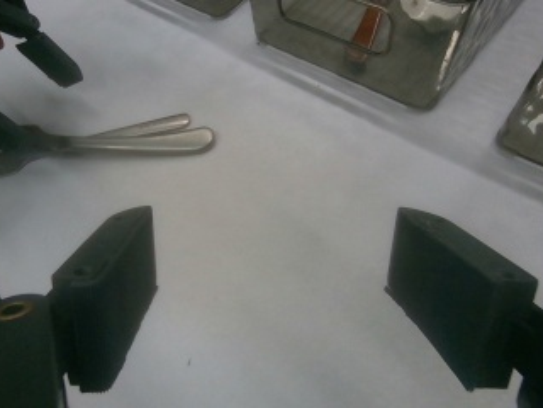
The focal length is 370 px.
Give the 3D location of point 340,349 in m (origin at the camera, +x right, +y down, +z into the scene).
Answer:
(0.033, 0.071, 0.183)

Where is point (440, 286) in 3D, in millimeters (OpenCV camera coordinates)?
(37, 18, 84)

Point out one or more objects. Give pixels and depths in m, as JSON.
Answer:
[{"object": "forks", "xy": [90, 141], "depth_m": 0.266}]

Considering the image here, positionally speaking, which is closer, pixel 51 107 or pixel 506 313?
pixel 506 313

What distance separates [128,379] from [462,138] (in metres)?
0.236

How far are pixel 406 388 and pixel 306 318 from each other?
0.053 m

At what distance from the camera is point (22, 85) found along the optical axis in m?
0.309

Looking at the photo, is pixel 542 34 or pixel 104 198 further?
pixel 542 34

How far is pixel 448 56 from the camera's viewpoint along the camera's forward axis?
210mm

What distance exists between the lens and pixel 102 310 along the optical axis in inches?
2.52

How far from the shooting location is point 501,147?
229mm

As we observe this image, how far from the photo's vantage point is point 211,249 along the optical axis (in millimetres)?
215

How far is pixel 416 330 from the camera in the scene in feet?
0.604

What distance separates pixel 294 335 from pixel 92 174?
17.7cm

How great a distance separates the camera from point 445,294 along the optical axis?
8.3cm

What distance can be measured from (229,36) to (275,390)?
267 millimetres

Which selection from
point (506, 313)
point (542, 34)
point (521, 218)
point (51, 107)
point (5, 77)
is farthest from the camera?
point (5, 77)

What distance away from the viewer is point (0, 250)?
0.229 metres
